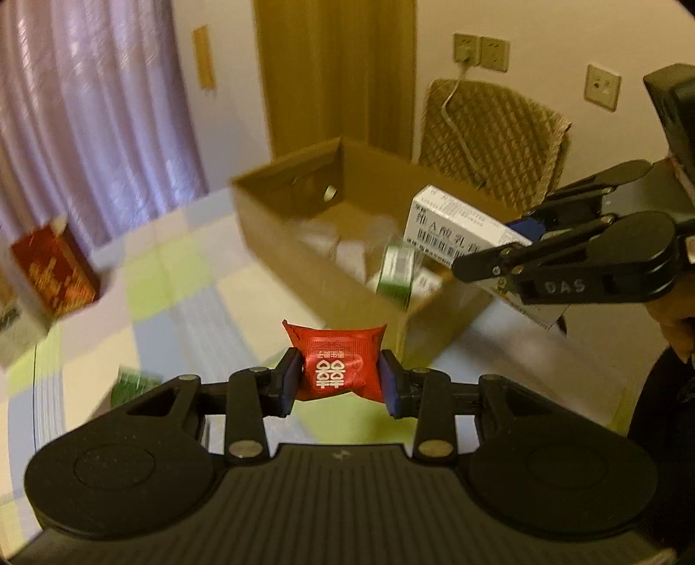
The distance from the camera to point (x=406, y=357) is 28 cm.
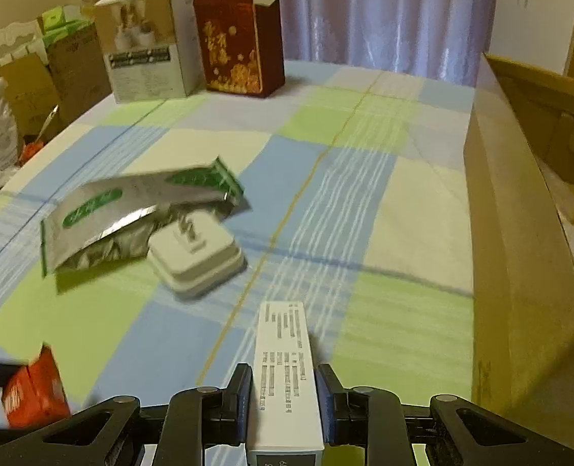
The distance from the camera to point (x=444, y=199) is 34 cm.
